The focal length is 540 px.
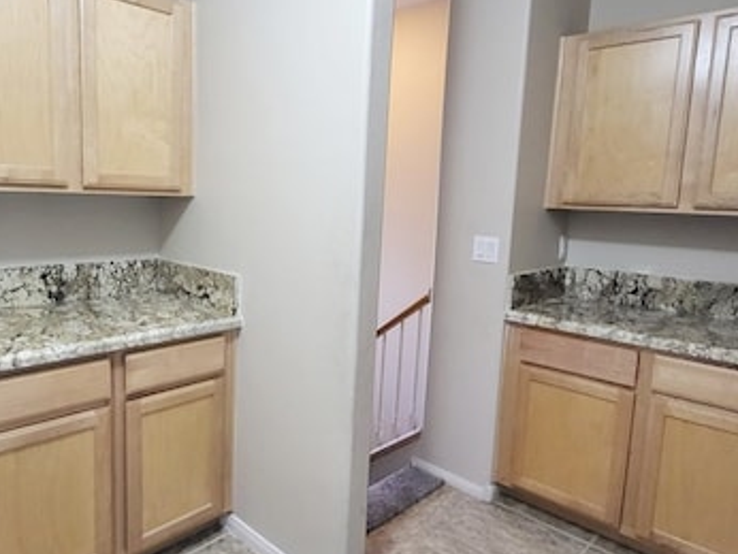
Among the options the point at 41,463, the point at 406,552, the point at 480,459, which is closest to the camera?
the point at 41,463

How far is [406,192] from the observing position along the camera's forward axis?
13.2 feet

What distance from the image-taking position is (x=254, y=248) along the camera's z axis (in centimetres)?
192

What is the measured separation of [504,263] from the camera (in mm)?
2442

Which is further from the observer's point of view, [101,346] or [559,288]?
[559,288]

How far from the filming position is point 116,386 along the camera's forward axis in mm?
1646

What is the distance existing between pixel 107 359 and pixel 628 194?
2.14 metres

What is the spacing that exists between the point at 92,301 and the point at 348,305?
117 cm

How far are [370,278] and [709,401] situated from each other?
1308 mm

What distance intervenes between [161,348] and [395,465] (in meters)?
1.63

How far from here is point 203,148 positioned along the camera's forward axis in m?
2.06

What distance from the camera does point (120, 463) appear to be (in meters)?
1.70

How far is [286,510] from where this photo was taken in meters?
1.91

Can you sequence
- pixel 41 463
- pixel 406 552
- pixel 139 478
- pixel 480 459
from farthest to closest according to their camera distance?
pixel 480 459, pixel 406 552, pixel 139 478, pixel 41 463

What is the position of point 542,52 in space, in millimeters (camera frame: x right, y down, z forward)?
(712, -956, 2422)

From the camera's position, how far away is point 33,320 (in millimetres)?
1737

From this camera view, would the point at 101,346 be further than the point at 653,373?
No

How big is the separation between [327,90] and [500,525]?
1.92m

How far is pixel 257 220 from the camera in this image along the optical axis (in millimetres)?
1902

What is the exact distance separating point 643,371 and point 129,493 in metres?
1.92

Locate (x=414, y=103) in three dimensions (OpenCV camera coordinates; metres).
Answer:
(0.29, -1.25, 3.96)

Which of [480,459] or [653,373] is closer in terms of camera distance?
[653,373]

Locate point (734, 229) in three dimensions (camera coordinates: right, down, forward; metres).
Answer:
(1.49, -0.20, 2.48)
